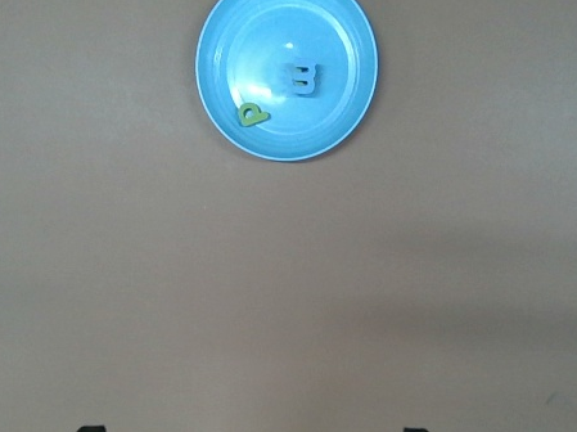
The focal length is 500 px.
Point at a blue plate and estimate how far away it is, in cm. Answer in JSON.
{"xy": [285, 55], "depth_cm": 55.9}
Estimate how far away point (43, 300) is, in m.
0.639
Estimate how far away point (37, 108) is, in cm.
58.8
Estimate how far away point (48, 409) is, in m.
0.672
